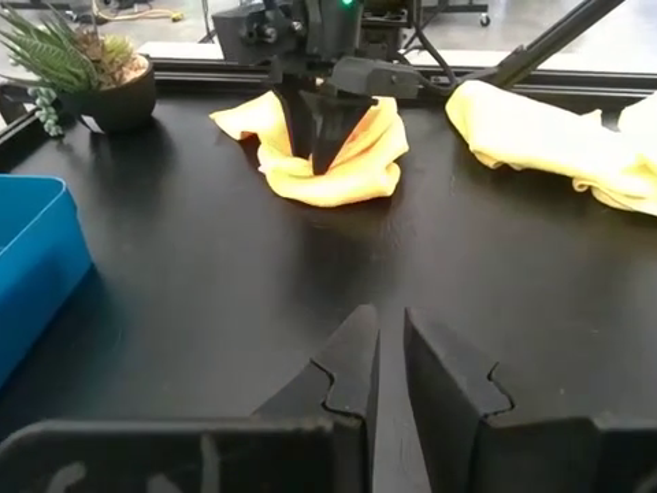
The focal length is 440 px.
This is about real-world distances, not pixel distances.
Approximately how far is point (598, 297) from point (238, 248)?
0.26m

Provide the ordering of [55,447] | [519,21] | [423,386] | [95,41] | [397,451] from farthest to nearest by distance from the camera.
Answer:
[519,21]
[95,41]
[397,451]
[423,386]
[55,447]

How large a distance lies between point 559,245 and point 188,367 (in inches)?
10.91

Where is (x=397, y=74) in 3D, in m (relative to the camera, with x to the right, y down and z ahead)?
(0.047, -0.116, 0.297)

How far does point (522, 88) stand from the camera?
522 mm

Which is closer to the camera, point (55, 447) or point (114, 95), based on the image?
point (55, 447)

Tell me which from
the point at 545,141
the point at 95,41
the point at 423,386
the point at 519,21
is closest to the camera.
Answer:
the point at 423,386

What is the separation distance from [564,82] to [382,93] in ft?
1.14

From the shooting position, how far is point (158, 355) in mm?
283

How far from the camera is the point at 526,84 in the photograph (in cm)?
52.7

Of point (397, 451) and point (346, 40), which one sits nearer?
point (397, 451)

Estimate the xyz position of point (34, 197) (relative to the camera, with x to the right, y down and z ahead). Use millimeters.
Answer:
(-209, -35, 324)

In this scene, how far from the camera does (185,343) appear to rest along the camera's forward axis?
289 mm

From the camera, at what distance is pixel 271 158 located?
40.5 cm

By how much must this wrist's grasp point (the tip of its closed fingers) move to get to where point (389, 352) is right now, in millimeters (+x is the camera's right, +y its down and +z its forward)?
(22, 45, 162)

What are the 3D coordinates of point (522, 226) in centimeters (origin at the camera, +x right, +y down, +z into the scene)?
(15.5, -1.6, 34.6)

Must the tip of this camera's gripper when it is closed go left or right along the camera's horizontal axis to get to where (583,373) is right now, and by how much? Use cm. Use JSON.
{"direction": "right", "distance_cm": 13.3}

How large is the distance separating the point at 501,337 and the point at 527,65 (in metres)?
0.36

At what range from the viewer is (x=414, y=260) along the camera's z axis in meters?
0.33

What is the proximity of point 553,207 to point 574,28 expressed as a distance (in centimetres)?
23.2

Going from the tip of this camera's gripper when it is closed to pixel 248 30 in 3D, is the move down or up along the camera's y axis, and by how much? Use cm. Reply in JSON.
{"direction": "up", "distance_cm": 16.3}

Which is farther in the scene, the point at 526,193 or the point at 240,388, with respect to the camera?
the point at 526,193

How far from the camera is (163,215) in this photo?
38.9 cm

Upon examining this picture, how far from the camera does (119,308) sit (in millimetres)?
314

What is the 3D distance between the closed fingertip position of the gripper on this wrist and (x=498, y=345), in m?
0.19

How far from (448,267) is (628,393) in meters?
0.13

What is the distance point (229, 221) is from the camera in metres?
0.38
